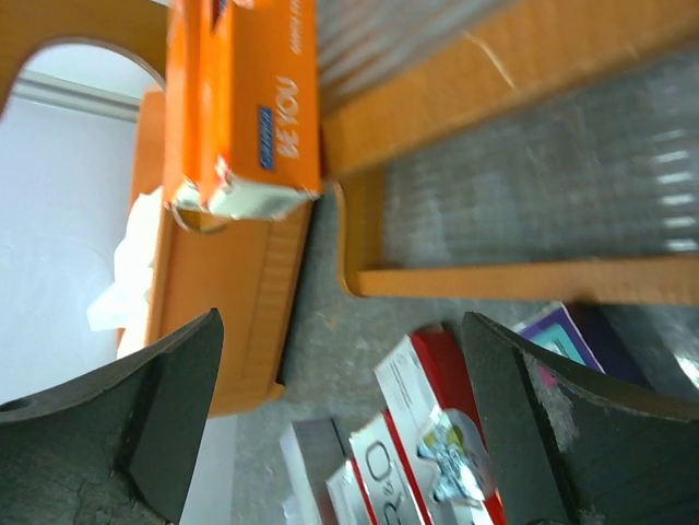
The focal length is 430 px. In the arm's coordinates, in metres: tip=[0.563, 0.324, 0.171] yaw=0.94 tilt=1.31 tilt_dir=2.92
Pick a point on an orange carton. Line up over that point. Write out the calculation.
Orange carton: at (241, 137)
Where the gripper would land: (570, 334)
Offset right in the picture ≈ 0.005 m (as if seen from straight overhead; perspective puts the point's pixel left of the landing spot)
Offset up in the picture ≈ 0.057 m
Picture right, in the arm's axes = (cos(yaw), sin(yaw)) = (cos(0.94), sin(0.94)) = (0.590, 0.808)
Picture up, in the arm's axes = (-sin(yaw), cos(yaw)) = (-0.808, 0.590)
Move = offset right × picture right + offset up × picture up = 0.005 × (0.590, 0.808) + 0.057 × (-0.808, 0.590) = (-0.043, 0.038) m
Goal = tip + move = (0.563, 0.324) + (-0.043, 0.038) = (0.520, 0.362) m
Length of the move = √((-0.043)² + 0.038²) = 0.057 m
Lined up to begin with (within 0.02 m)? 0.057 ≥ 0.02, so no
